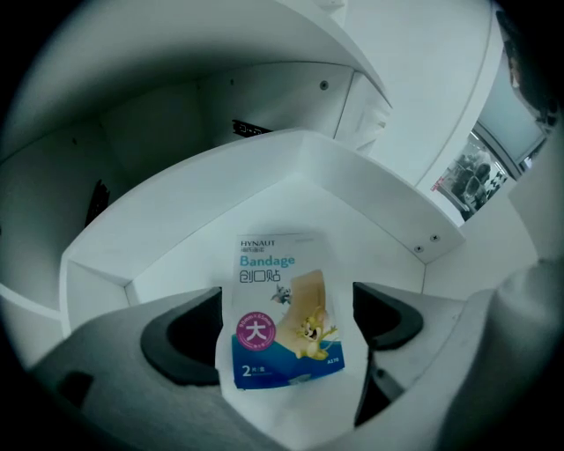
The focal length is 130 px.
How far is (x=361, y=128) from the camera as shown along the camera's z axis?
0.244 metres

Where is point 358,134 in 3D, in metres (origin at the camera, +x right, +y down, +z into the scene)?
(0.171, -0.210, 0.252)

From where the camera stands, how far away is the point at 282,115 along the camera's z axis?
221 millimetres

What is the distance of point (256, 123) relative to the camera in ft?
0.867

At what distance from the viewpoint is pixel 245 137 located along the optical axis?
0.305 m

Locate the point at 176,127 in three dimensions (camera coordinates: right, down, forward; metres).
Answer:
(-0.333, -0.300, 0.287)

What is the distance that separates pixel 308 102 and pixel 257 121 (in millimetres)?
132

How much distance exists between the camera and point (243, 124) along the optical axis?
11.17 inches

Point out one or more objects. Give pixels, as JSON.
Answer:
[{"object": "open drawer", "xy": [378, 220]}, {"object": "bandage packet", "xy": [280, 299]}]

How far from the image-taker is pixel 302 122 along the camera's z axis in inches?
8.31

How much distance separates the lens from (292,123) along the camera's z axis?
222mm

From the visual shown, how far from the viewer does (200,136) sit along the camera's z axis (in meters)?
0.368
